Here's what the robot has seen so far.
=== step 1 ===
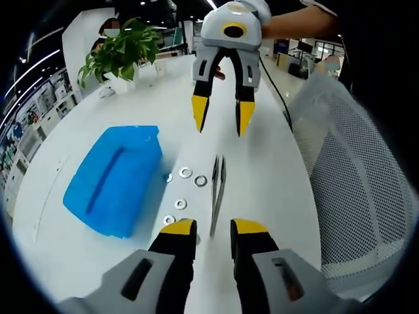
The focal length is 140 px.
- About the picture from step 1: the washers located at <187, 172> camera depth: 0.204 metres
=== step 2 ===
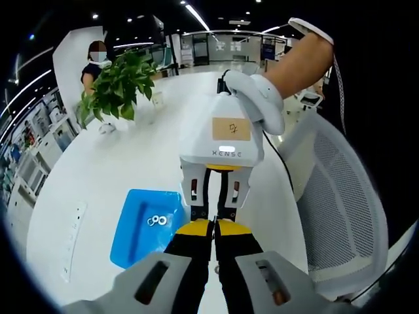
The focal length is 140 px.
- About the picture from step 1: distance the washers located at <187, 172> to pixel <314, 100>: 0.324 metres
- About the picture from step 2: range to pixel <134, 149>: 0.439 metres
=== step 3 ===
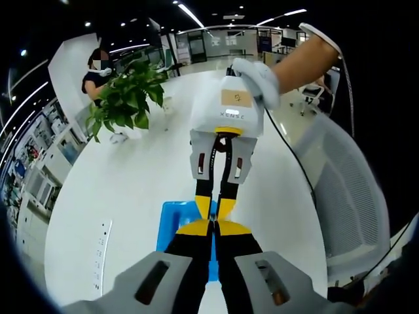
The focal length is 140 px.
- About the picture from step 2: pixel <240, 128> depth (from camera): 0.088 metres
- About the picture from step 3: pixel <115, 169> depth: 0.465 metres
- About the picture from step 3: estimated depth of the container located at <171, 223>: 0.293 metres
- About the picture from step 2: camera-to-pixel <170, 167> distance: 0.372 metres
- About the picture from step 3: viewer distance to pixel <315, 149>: 0.336 metres
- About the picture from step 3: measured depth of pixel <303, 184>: 0.319 metres
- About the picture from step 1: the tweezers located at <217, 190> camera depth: 0.186 metres
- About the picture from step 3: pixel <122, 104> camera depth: 0.393 metres
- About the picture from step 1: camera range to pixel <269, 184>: 0.188 metres
